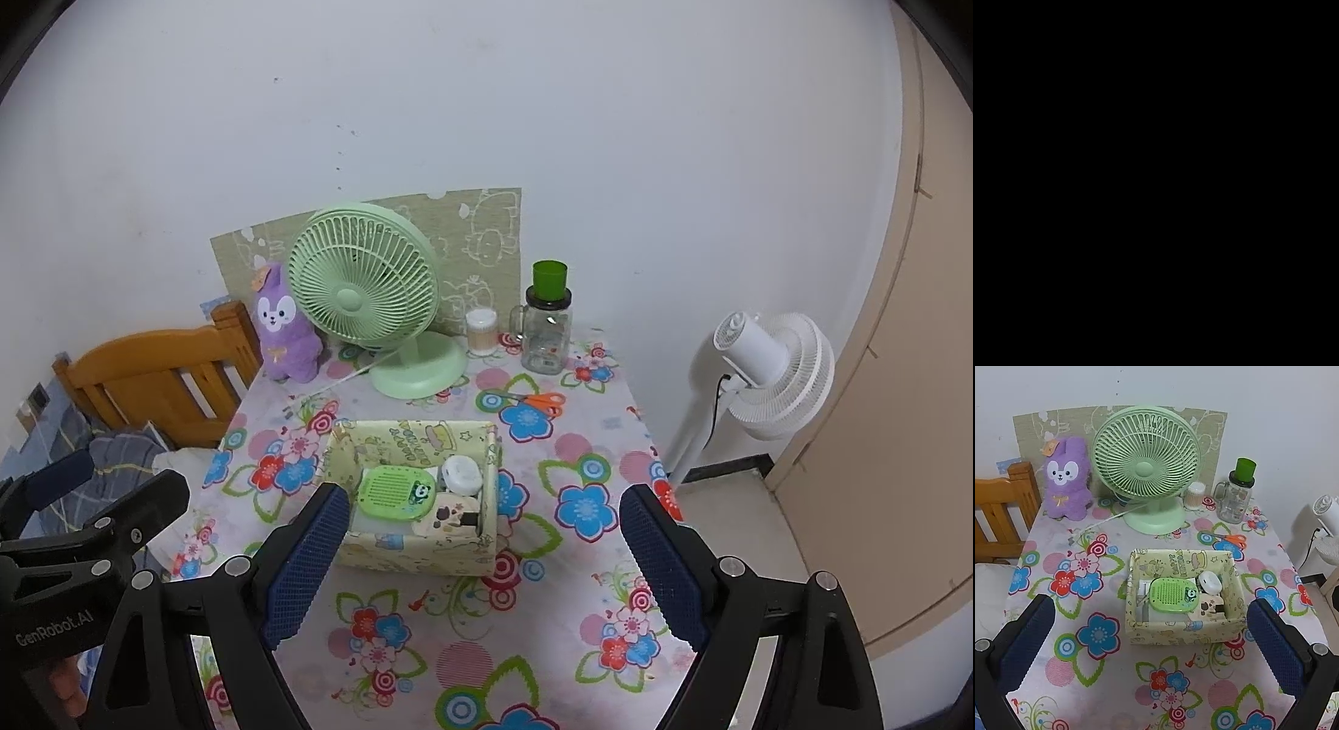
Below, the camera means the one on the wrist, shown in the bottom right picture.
**Question:** Okay, the green oval gadget at (x=1173, y=593) versus the flower-print cloth at (x=1109, y=677): which one's closer to the camera?
**Answer:** the flower-print cloth

**Question:** Camera distance of the round white case at (x=1209, y=583)? Round it.
**Answer:** about 43 centimeters

**Question:** Work out how far the patterned storage box at (x=1183, y=628) is from the camera's viewpoint. Round it.
**Answer:** about 32 centimeters

**Question:** Estimate how far the flower-print cloth at (x=1109, y=677) lies from the green oval gadget at (x=1173, y=593) in the physical scene. Round it.
**Answer:** about 20 centimeters

**Question:** Confirm or deny: the green oval gadget at (x=1173, y=593) is wider than 6 centimeters. Answer yes or no.
**Answer:** yes

